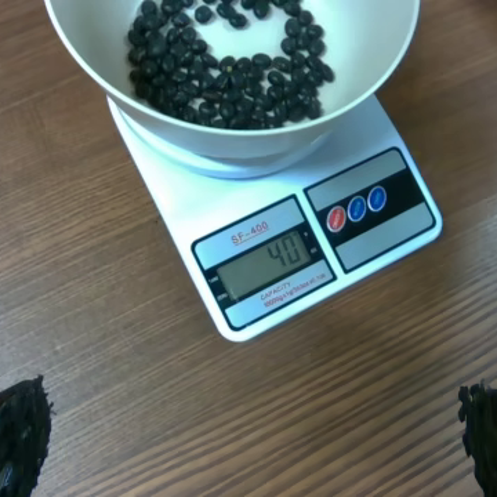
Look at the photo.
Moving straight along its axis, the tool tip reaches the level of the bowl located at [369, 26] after 193 mm.
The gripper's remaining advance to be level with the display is 157 mm.
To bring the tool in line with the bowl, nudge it right.
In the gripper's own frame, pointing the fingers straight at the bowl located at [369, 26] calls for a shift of 53 mm to the right and 74 mm up.
